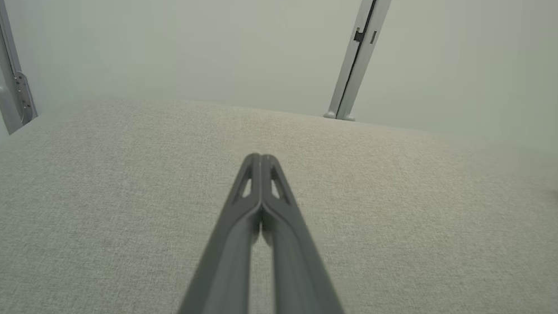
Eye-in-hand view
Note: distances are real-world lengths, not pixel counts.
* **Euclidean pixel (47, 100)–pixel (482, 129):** 1.449 metres
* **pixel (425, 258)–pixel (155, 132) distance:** 0.355 metres
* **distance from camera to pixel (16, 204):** 0.234 metres
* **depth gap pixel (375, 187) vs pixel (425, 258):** 0.075 metres
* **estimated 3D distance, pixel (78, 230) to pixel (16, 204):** 0.077 metres
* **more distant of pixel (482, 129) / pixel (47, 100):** pixel (482, 129)
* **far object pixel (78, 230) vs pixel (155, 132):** pixel (155, 132)
